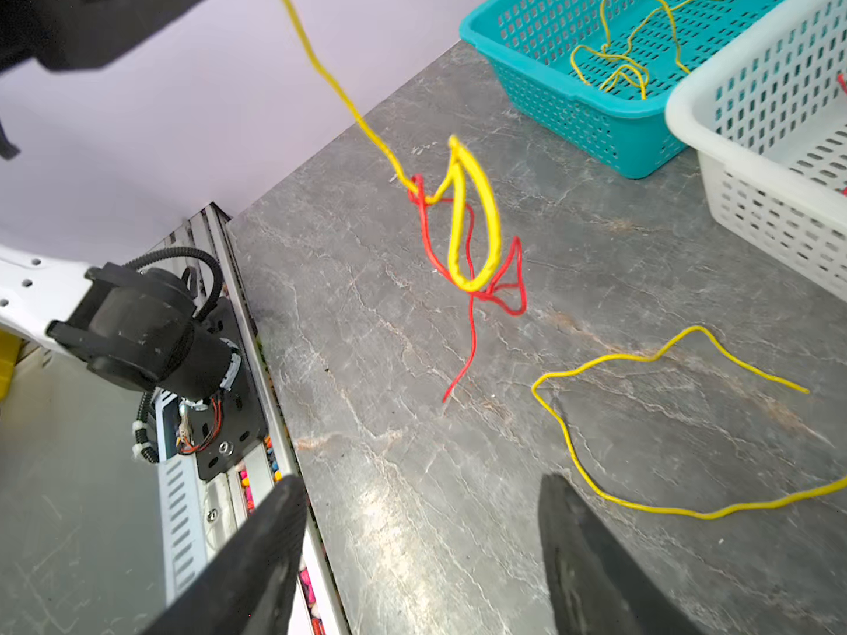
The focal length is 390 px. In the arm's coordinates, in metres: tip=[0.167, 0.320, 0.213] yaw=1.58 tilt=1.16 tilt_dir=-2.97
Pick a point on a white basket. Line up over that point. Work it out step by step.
White basket: pixel (766, 117)
Going straight down, the gripper lands at: (535, 556)
Error right in the picture ≈ 0.222 m
Error up in the picture ≈ 0.241 m
Picture right, in the arm's axes = (cos(yaw), sin(yaw)) = (cos(1.58), sin(1.58)) = (-0.009, 1.000)
Picture up, in the arm's axes = (-sin(yaw), cos(yaw)) = (-1.000, -0.009)
Move = error right × picture right + error up × picture up = 0.222 × (-0.009, 1.000) + 0.241 × (-1.000, -0.009) = (-0.243, 0.220) m
New position = tip + move = (0.167, 0.320) + (-0.243, 0.220) = (-0.076, 0.540) m
Distance to move = √((-0.243)² + 0.220²) = 0.328 m
Lined up to begin with (within 0.02 m)? 0.328 ≥ 0.02, so no
